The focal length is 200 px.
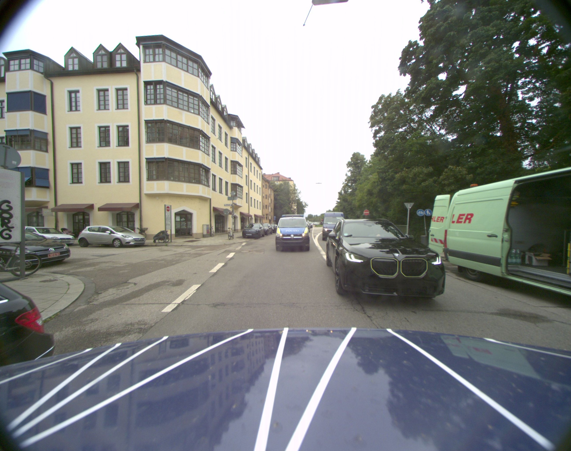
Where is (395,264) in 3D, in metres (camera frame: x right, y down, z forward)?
(1.95, 0.66, 3.58)

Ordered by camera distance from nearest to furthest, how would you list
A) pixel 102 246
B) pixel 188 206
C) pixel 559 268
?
pixel 559 268 → pixel 102 246 → pixel 188 206

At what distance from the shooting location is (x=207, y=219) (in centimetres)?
2061

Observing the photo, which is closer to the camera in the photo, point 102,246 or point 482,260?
point 482,260

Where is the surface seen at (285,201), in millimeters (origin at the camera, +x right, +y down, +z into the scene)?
(-294, -8696, 66665)

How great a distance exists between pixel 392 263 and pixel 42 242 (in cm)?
1260

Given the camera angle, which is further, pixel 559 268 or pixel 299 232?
pixel 299 232

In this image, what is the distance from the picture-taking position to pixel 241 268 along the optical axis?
759cm

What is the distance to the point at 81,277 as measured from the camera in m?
6.63

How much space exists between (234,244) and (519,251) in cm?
1560

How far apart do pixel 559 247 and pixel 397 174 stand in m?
15.8

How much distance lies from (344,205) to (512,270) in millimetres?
54486

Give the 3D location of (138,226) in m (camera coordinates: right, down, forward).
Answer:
(-12.93, -0.13, 17.55)

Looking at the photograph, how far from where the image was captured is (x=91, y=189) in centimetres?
1777

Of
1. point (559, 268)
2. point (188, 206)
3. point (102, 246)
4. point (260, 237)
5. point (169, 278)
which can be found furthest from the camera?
point (260, 237)

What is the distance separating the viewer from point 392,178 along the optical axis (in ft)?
60.0

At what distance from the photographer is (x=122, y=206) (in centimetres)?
1714

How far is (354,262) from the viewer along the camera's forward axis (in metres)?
3.82

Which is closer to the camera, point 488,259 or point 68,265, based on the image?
point 488,259

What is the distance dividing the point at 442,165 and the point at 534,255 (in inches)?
647

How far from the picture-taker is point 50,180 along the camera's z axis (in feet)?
59.3

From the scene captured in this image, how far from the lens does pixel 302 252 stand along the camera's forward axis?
1114 centimetres

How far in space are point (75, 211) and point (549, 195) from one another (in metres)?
27.4
